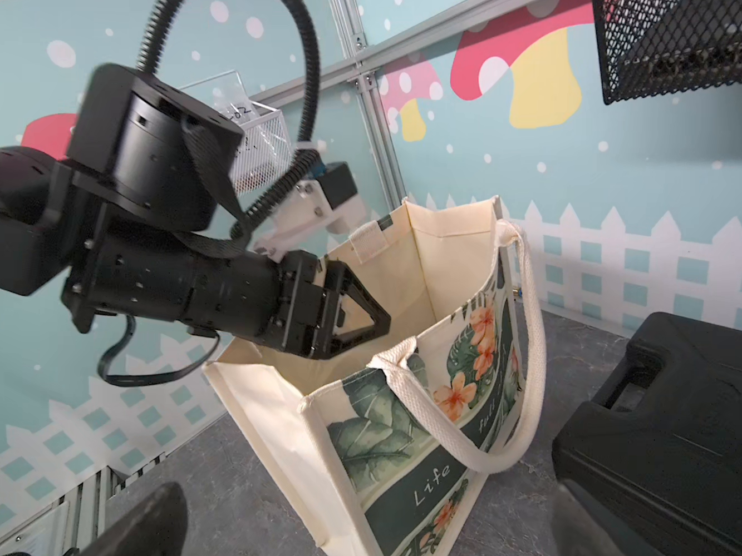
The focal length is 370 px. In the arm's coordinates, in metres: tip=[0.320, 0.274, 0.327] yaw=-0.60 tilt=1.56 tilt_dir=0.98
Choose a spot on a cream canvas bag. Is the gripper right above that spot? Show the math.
Cream canvas bag: at (399, 437)
Where the gripper would land: below the image
Gap right in the image ≈ -0.019 m
Gap up in the image ≈ 0.143 m
Image right, in the arm's axes = (cos(yaw), sin(yaw)) = (cos(-0.60), sin(-0.60)) = (0.825, -0.565)
Image up, in the arm's axes = (-sin(yaw), cos(yaw)) = (0.565, 0.825)
Move = gap right · image right + gap up · image up = -0.019 · (0.825, -0.565) + 0.143 · (0.565, 0.825) = (0.065, 0.129) m
New position = tip + move = (0.320, 0.274) + (0.065, 0.129) = (0.385, 0.403) m
Distance to move = √(0.065² + 0.129²) = 0.144 m
Lined up (within 0.02 m)? 0.144 ≥ 0.02, so no
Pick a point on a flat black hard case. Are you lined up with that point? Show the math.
Flat black hard case: at (734, 437)
Where the gripper would land: below the image
Gap right in the image ≈ 0.244 m
Gap up in the image ≈ 0.169 m
Image right, in the arm's axes = (cos(yaw), sin(yaw)) = (cos(-0.60), sin(-0.60)) = (0.825, -0.565)
Image up, in the arm's axes = (-sin(yaw), cos(yaw)) = (0.565, 0.825)
Move = gap right · image right + gap up · image up = 0.244 · (0.825, -0.565) + 0.169 · (0.565, 0.825) = (0.297, 0.002) m
New position = tip + move = (0.320, 0.274) + (0.297, 0.002) = (0.617, 0.276) m
Distance to move = √(0.297² + 0.002²) = 0.297 m
Lined up (within 0.02 m)? 0.297 ≥ 0.02, so no
